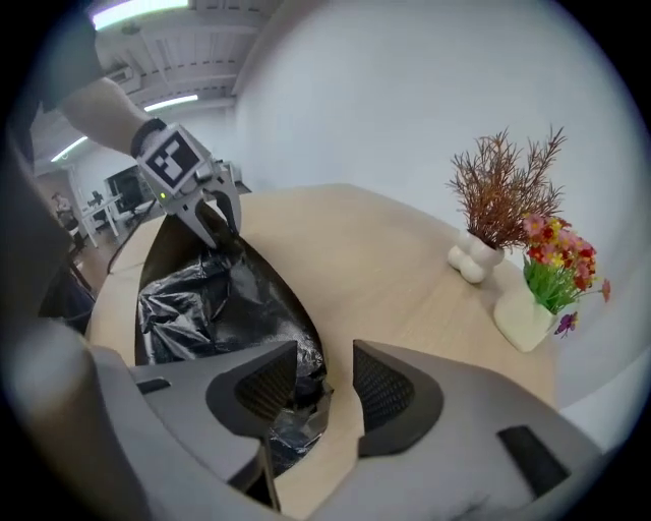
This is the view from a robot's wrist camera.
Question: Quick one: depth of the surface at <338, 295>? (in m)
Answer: 0.204 metres.

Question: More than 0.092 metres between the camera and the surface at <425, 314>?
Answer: Yep.

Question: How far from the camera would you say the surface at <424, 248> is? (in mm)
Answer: 326 millimetres.

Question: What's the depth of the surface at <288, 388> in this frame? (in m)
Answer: 0.086 metres.

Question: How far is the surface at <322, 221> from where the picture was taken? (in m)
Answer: 0.392 metres.

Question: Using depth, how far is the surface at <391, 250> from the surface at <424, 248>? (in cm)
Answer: 10.0 centimetres.

